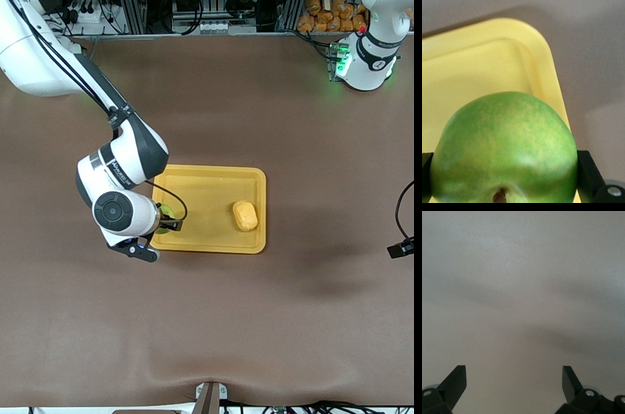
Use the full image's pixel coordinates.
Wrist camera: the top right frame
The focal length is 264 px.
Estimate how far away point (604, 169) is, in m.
0.287
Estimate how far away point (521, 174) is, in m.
0.119
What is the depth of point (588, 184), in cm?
11.8
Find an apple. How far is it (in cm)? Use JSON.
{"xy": [504, 160], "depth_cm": 11.9}
